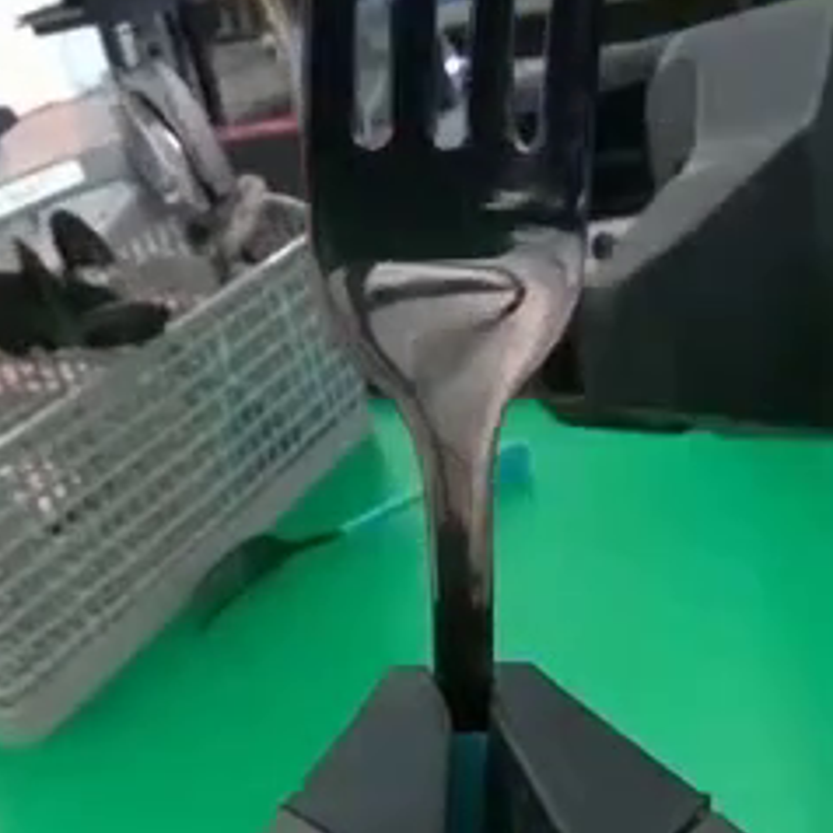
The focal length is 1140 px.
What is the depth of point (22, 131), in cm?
508.8
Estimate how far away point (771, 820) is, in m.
0.38
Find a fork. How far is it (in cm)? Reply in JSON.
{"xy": [449, 222], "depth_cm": 10.0}
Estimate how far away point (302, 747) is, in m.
0.47
